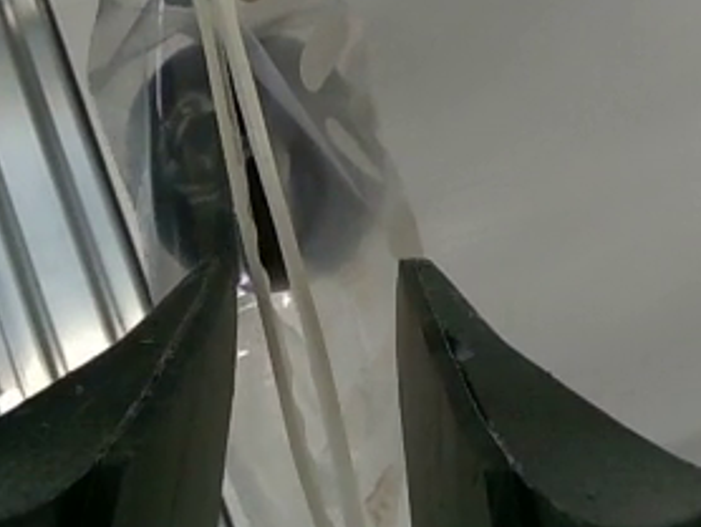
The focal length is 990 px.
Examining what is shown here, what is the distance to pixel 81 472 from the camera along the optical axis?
0.241ft

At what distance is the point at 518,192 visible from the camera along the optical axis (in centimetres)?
41.8

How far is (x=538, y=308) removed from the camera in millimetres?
415

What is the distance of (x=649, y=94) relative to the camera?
41.5 centimetres

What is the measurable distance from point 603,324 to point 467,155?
0.089m

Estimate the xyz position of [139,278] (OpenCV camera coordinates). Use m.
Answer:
(-0.091, 0.006, 0.428)

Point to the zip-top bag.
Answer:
(334, 71)

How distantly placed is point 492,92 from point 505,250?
2.69 inches

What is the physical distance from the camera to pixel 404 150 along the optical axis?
42.3 centimetres

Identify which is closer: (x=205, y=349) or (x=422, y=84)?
(x=205, y=349)

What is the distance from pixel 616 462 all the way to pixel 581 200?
34.6 cm

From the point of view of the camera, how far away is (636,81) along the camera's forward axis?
0.416 metres

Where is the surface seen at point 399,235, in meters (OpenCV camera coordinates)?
(0.020, -0.012, 0.413)

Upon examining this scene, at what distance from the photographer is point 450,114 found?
1.384 ft

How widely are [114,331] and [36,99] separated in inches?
4.33

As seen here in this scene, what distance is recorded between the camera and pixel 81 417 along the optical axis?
88mm
